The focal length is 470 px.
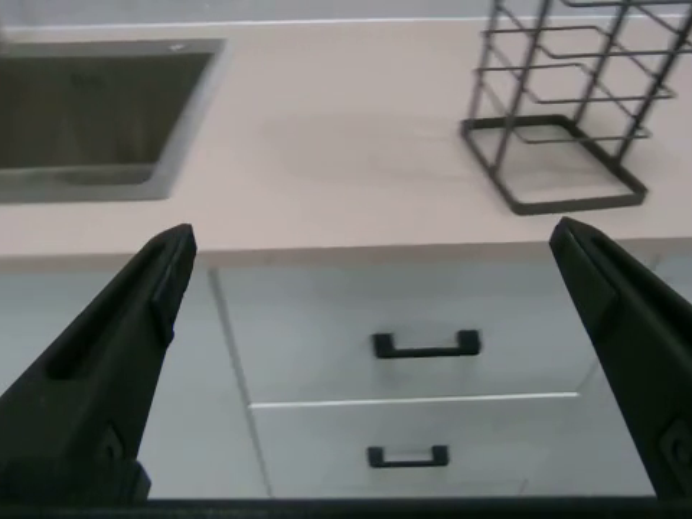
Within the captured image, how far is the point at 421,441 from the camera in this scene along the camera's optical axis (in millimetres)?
577

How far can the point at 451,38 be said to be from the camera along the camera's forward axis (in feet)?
2.380

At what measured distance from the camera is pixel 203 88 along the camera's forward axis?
1.840 feet

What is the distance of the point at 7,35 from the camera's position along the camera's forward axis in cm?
73.0

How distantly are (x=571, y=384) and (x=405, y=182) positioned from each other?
11.74 inches

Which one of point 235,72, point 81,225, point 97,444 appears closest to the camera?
point 97,444

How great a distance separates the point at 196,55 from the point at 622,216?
56.8 centimetres

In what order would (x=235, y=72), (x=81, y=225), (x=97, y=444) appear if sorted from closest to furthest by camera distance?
(x=97, y=444)
(x=81, y=225)
(x=235, y=72)

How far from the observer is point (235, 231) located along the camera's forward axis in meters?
0.359

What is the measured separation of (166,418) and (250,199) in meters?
0.279

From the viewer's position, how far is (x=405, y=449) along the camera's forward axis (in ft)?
1.928

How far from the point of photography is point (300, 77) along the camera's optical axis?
0.596 meters

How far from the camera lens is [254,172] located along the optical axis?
421 mm

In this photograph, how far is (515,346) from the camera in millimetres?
458

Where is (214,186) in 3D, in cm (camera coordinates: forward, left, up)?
(40.4, 11.3, 6.2)

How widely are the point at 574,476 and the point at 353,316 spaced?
50.1 cm

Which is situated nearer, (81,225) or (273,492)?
(81,225)

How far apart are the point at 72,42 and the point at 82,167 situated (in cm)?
18.1

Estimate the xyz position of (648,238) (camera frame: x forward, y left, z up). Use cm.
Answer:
(35.8, -22.9, 1.6)

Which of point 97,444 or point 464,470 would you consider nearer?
point 97,444

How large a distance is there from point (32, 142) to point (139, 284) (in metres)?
0.752

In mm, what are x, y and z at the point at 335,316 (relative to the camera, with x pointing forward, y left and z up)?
(410, 10, -50)

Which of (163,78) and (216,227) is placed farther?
(163,78)
